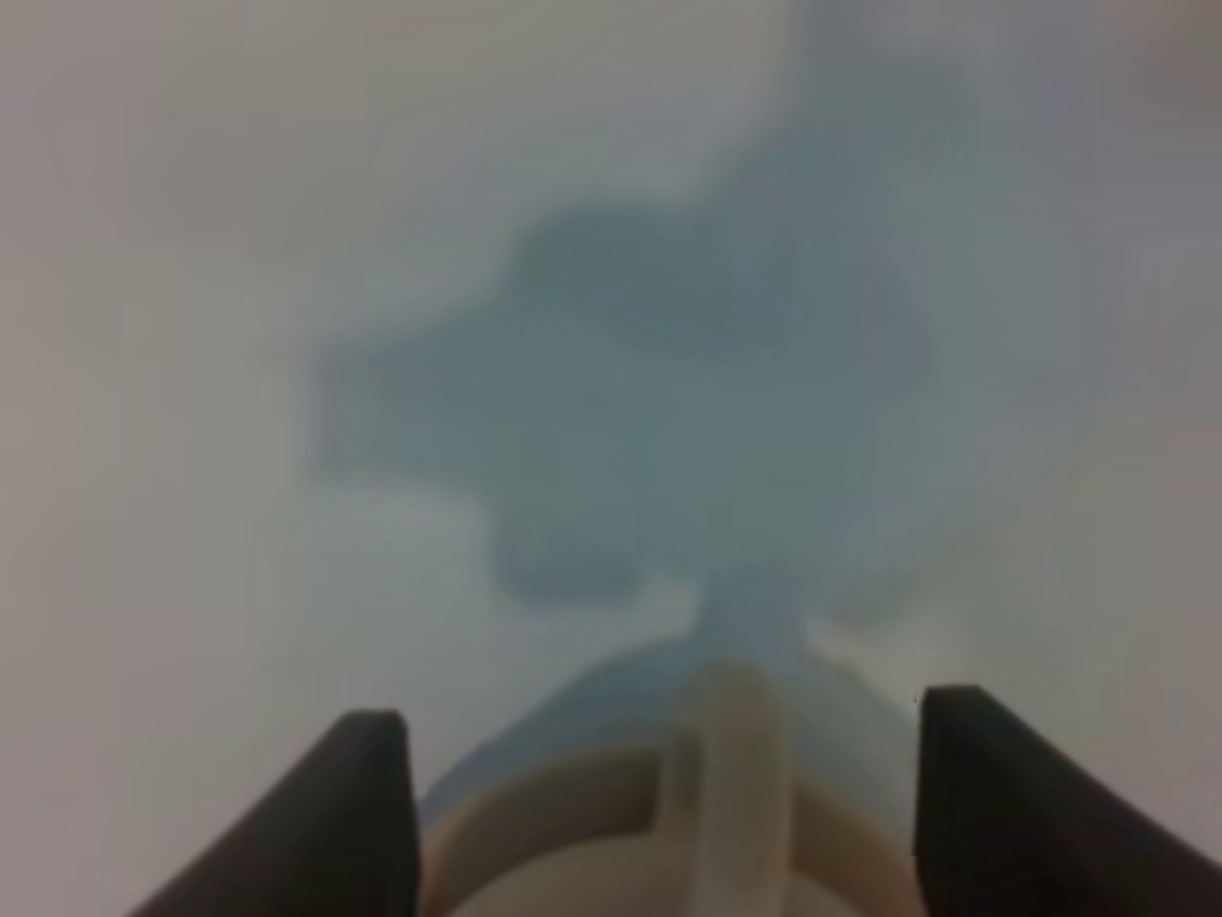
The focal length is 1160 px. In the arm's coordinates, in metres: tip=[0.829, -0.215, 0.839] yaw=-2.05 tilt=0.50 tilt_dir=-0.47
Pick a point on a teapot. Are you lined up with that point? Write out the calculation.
Teapot: pixel (554, 841)
Where the gripper would land: (612, 678)
Gap right in the picture ~ -0.010 m
Gap up in the picture ~ -0.027 m
Picture right, in the arm's axes = (cos(yaw), sin(yaw)) = (cos(-2.05), sin(-2.05)) = (-0.461, -0.887)
Picture up, in the arm's axes = (-sin(yaw), cos(yaw)) = (0.887, -0.461)
Move = gap right * picture right + gap up * picture up = -0.010 * (-0.461, -0.887) + (-0.027) * (0.887, -0.461) = (-0.019, 0.021) m
Target = tip + move = (0.829, -0.215) + (-0.019, 0.021) = (0.810, -0.194) m
Distance to move = sqrt((-0.019)**2 + 0.021**2) = 0.028 m
Lined up (within 0.02 m)? 0.028 >= 0.02, so no
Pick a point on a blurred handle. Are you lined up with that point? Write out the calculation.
Blurred handle: pixel (736, 755)
Where the gripper would land: (612, 678)
Gap right in the picture ~ 0.021 m
Gap up in the picture ~ -0.013 m
Picture right, in the arm's axes = (cos(yaw), sin(yaw)) = (cos(-2.05), sin(-2.05)) = (-0.461, -0.887)
Picture up, in the arm's axes = (-sin(yaw), cos(yaw)) = (0.887, -0.461)
Move = gap right * picture right + gap up * picture up = 0.021 * (-0.461, -0.887) + (-0.013) * (0.887, -0.461) = (-0.021, -0.013) m
Target = tip + move = (0.829, -0.215) + (-0.021, -0.013) = (0.808, -0.228) m
Distance to move = sqrt((-0.021)**2 + (-0.013)**2) = 0.025 m
Lined up (within 0.02 m)? 0.025 >= 0.02, so no
